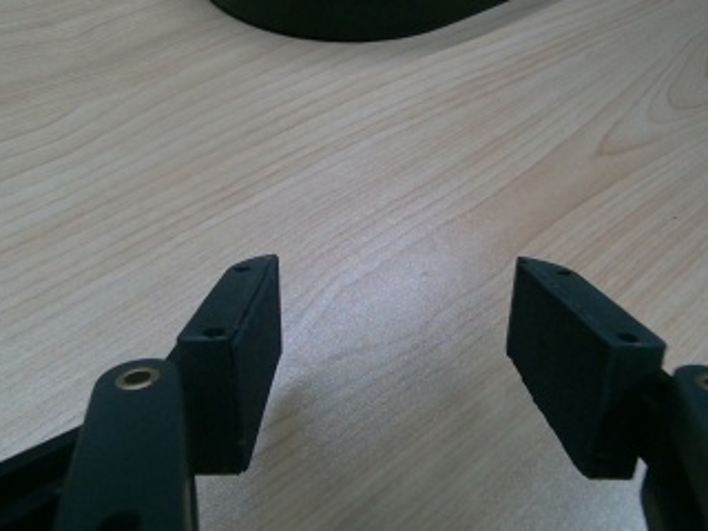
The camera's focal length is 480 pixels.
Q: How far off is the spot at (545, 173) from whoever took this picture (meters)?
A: 0.160m
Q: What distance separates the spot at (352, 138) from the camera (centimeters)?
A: 16.8cm
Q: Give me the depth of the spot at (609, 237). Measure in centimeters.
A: 14.5cm
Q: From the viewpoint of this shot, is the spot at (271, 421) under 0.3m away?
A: yes
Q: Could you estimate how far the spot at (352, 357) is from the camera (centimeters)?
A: 12.1cm
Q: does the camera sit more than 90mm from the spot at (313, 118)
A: yes
